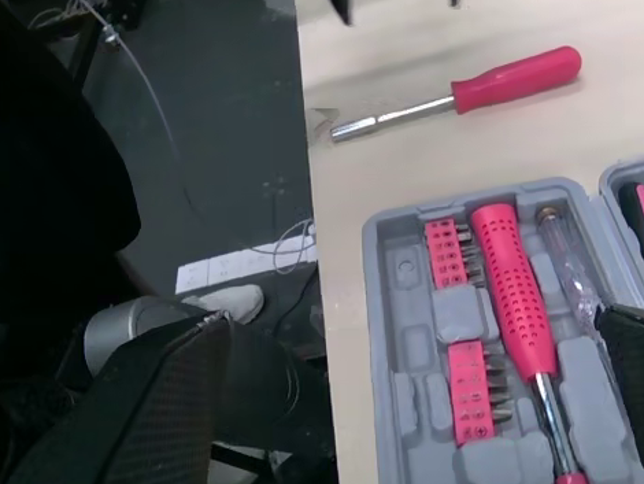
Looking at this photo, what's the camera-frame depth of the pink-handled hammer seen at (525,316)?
~242 mm.
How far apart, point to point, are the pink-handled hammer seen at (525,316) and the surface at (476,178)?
~118 mm.
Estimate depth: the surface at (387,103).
~410 mm.
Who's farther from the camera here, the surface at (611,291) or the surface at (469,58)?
The surface at (469,58).
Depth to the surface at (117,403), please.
~65 mm.
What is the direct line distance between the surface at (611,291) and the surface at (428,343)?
~90 mm.
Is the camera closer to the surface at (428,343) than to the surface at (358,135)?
Yes.
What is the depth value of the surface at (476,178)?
~334 mm.
